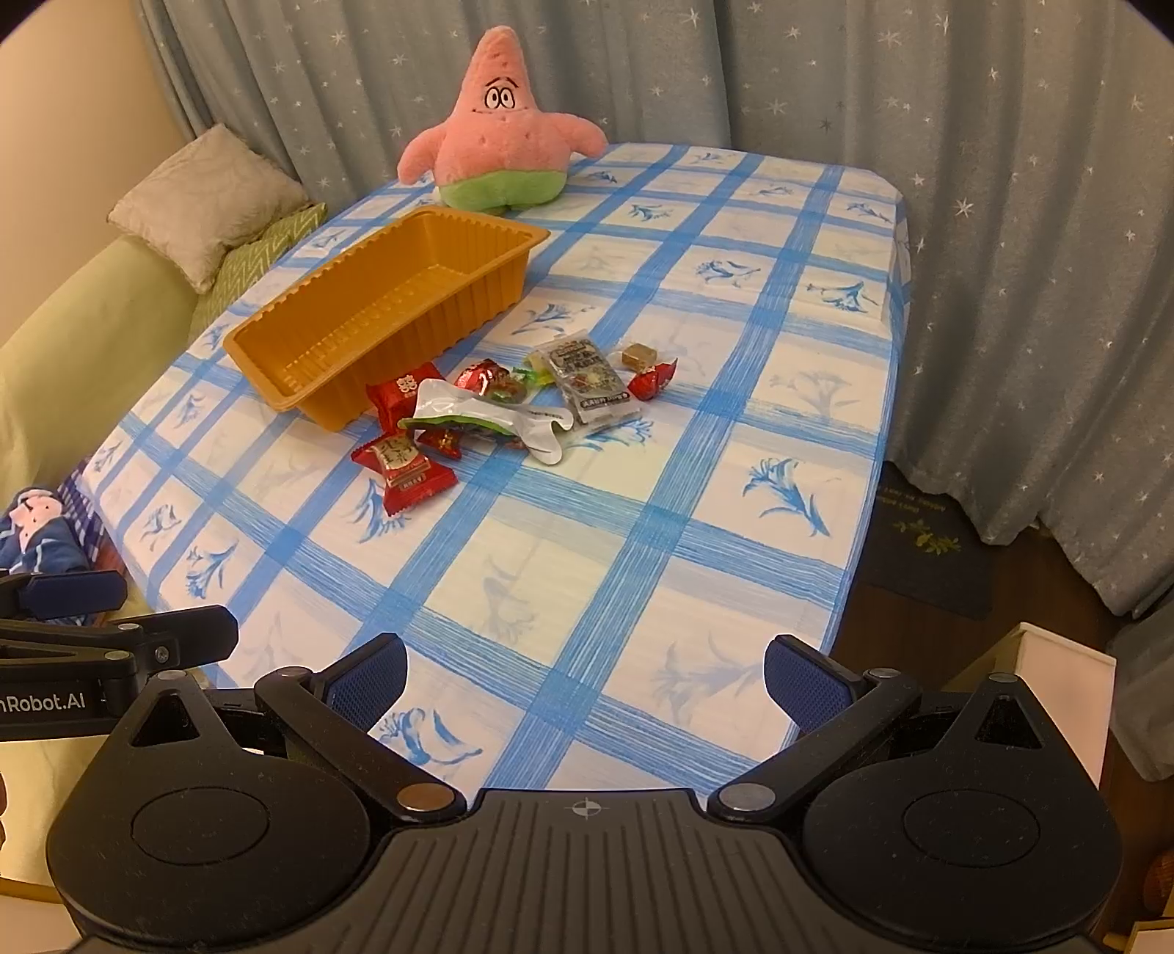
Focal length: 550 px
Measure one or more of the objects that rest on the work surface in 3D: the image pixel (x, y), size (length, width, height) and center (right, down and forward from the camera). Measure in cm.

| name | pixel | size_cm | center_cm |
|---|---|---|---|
| red snack packet | [411, 478] | [5.8, 5.1, 2.9] | [-12.4, -0.8, 35.7] |
| red snack packet | [646, 385] | [3.4, 1.5, 2.2] | [4.7, -6.2, 37.1] |

